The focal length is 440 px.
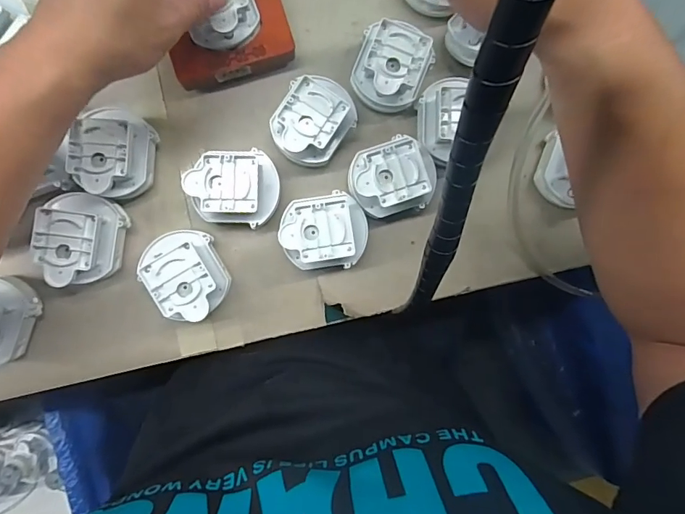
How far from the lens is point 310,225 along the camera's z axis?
1.099 feet

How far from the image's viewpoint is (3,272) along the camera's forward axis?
13.82 inches

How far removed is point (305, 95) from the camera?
0.332 m

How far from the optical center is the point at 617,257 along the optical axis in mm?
276

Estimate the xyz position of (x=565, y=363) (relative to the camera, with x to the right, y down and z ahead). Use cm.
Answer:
(42.2, 20.0, 87.3)

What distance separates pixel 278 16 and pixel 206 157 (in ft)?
0.437

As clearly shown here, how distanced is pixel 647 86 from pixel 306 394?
0.853 ft

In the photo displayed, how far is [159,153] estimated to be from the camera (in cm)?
36.7

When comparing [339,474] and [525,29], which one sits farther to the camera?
[339,474]

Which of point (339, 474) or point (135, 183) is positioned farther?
point (135, 183)

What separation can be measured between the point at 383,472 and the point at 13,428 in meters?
0.620

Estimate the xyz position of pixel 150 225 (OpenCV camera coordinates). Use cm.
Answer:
(-16.6, -2.8, 37.1)

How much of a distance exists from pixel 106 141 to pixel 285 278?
0.177 m

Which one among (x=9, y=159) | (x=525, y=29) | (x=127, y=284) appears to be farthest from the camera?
(x=127, y=284)

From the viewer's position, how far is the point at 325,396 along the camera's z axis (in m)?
0.313

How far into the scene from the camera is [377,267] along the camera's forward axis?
38.5 cm

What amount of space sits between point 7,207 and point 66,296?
13.7cm

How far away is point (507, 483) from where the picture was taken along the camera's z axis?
0.226m

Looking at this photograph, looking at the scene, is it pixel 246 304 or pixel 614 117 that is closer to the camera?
pixel 614 117

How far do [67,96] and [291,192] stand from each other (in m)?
0.188

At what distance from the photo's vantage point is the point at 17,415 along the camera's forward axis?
60.5 cm

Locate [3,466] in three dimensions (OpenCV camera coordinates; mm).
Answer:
(-458, 281, 593)

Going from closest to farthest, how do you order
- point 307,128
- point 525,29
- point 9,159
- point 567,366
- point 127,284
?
point 525,29 < point 9,159 < point 307,128 < point 127,284 < point 567,366
